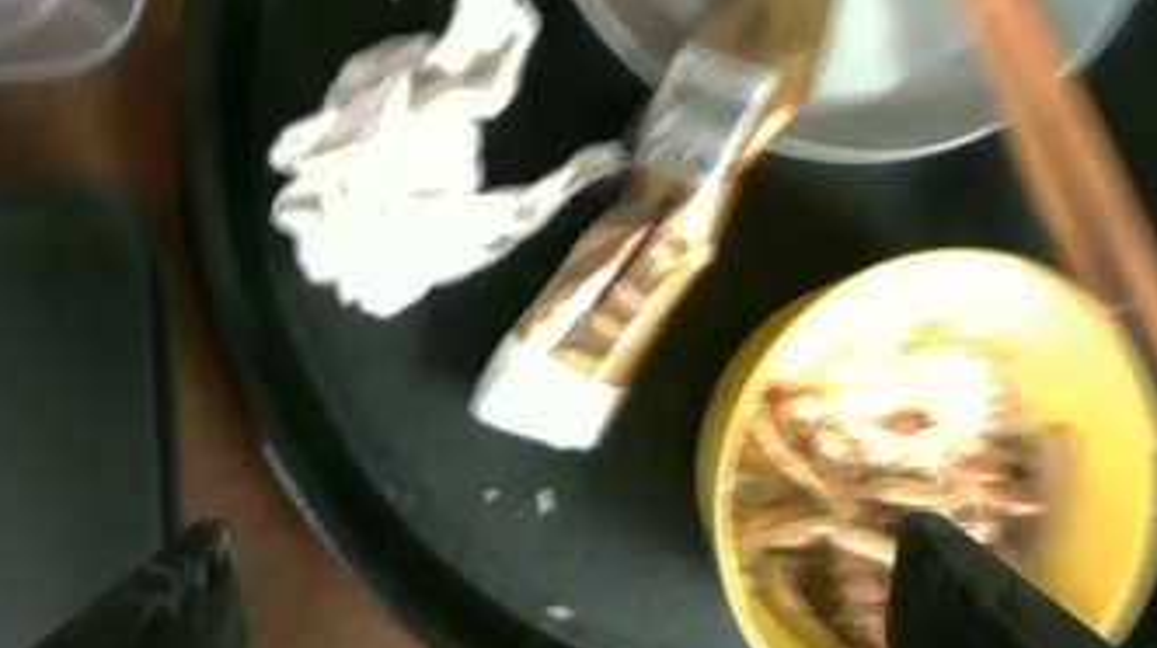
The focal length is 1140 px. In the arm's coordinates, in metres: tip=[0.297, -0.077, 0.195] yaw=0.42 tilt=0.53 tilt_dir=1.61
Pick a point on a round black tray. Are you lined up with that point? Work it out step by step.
Round black tray: at (524, 545)
Where the gripper would land: (404, 330)
Gap right in the picture ~ 0.032 m
Gap up in the picture ~ -0.058 m
Picture right, in the arm's axes = (cos(yaw), sin(yaw)) = (cos(0.42), sin(0.42)) = (0.913, 0.408)
Picture up, in the arm's axes = (-sin(yaw), cos(yaw)) = (-0.408, 0.913)
Move = gap right * picture right + gap up * picture up = 0.032 * (0.913, 0.408) + (-0.058) * (-0.408, 0.913) = (0.053, -0.040) m
Goal = tip + move = (0.297, -0.077) + (0.053, -0.040) = (0.350, -0.117) m
Length of the move = sqrt(0.053**2 + (-0.040)**2) = 0.066 m
Lined up (within 0.02 m)? 0.066 >= 0.02, so no
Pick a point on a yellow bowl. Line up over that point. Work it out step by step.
Yellow bowl: at (1082, 384)
Where the gripper would land: (404, 330)
Gap right in the picture ~ 0.176 m
Gap up in the picture ~ -0.013 m
Picture right, in the arm's axes = (cos(yaw), sin(yaw)) = (cos(0.42), sin(0.42)) = (0.913, 0.408)
Picture up, in the arm's axes = (-sin(yaw), cos(yaw)) = (-0.408, 0.913)
Move = gap right * picture right + gap up * picture up = 0.176 * (0.913, 0.408) + (-0.013) * (-0.408, 0.913) = (0.166, 0.060) m
Goal = tip + move = (0.297, -0.077) + (0.166, 0.060) = (0.463, -0.017) m
Length of the move = sqrt(0.166**2 + 0.060**2) = 0.177 m
Lined up to begin with (within 0.02 m)? 0.177 >= 0.02, so no
